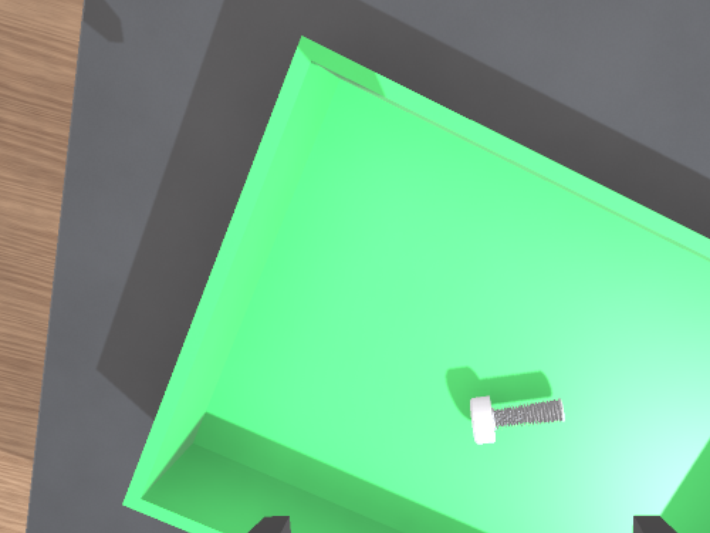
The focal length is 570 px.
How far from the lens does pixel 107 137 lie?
24.9 cm

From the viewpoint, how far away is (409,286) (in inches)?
9.24

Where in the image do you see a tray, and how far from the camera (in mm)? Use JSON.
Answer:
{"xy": [511, 306], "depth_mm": 228}

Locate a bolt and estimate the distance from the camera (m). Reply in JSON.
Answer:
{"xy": [526, 414], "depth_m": 0.222}

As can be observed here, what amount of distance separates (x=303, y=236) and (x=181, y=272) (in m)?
0.06

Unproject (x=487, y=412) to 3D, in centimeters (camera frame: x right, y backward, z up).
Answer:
(5.3, -22.1, -5.9)

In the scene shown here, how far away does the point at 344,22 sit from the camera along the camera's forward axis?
224 millimetres

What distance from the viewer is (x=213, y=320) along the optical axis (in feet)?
0.69

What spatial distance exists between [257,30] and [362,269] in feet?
0.32

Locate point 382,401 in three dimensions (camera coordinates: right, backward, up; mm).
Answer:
(13, -246, -58)

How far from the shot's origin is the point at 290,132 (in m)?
0.20

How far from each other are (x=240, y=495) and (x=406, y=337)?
0.10 metres

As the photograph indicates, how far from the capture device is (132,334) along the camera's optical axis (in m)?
0.26

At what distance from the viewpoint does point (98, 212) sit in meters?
0.26

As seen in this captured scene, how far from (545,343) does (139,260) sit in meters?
0.17

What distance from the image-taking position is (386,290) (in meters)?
0.24

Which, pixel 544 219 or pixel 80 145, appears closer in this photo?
pixel 544 219
